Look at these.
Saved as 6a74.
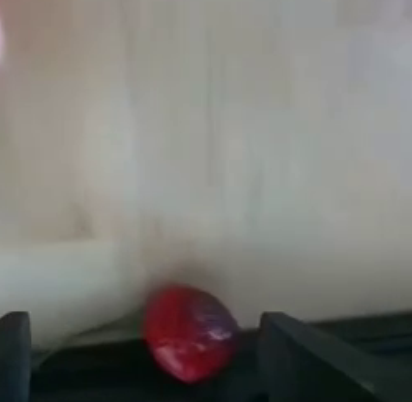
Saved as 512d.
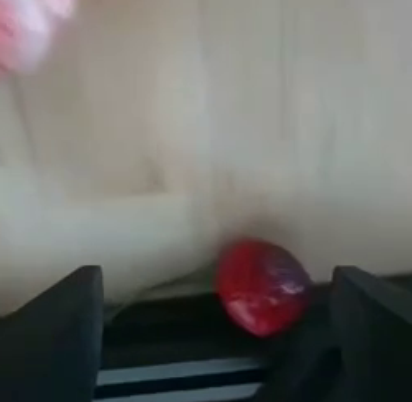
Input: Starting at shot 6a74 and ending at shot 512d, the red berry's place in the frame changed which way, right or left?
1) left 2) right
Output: 2)
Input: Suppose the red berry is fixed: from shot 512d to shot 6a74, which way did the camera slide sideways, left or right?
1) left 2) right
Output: 2)
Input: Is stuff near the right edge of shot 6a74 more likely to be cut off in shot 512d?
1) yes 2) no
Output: 1)
